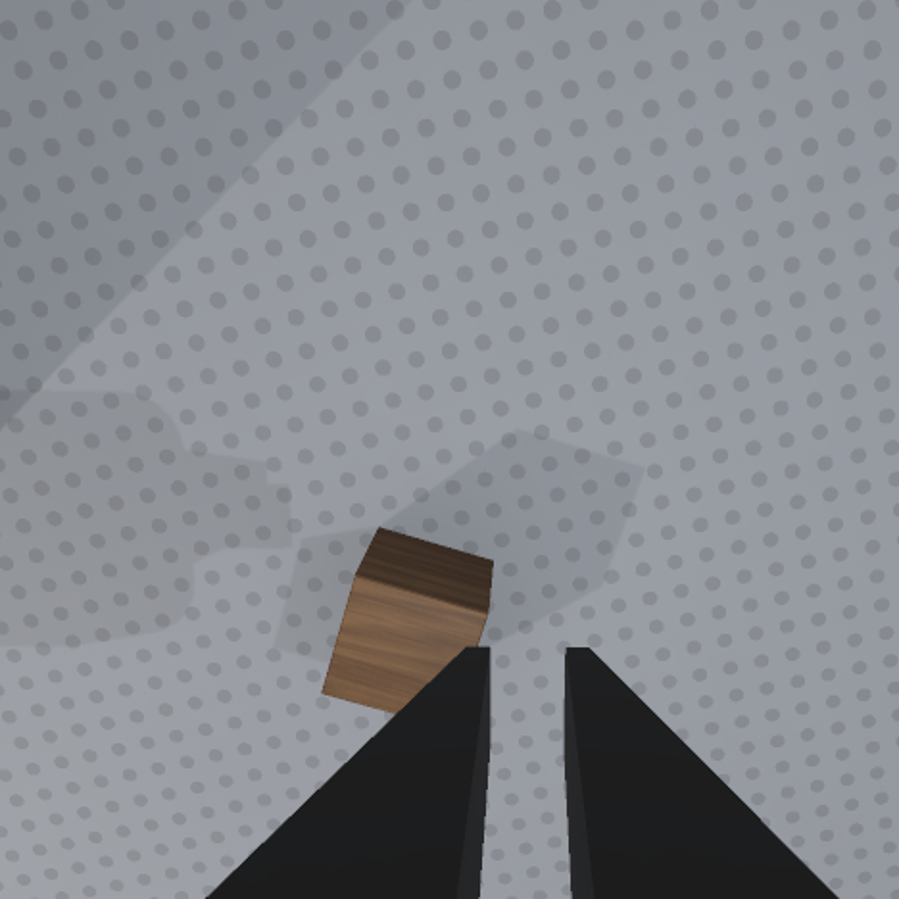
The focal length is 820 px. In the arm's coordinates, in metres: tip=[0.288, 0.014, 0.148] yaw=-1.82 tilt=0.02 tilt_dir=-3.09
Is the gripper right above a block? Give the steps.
Block: pixel (406, 619)
Where the gripper would land: (526, 457)
Gap right in the picture ≈ -0.035 m
Gap up in the picture ≈ -0.038 m
Picture right, in the arm's axes = (cos(yaw), sin(yaw)) = (cos(-1.82), sin(-1.82)) = (-0.247, -0.969)
Picture up, in the arm's axes = (-sin(yaw), cos(yaw)) = (0.969, -0.247)
Move = gap right * picture right + gap up * picture up = -0.035 * (-0.247, -0.969) + (-0.038) * (0.969, -0.247) = (-0.028, 0.043) m
New position = tip + move = (0.288, 0.014) + (-0.028, 0.043) = (0.260, 0.057) m
Length of the move = sqrt((-0.028)^2 + 0.043^2) = 0.051 m
Lined up (within 0.02 m)? 0.051 >= 0.02, so no
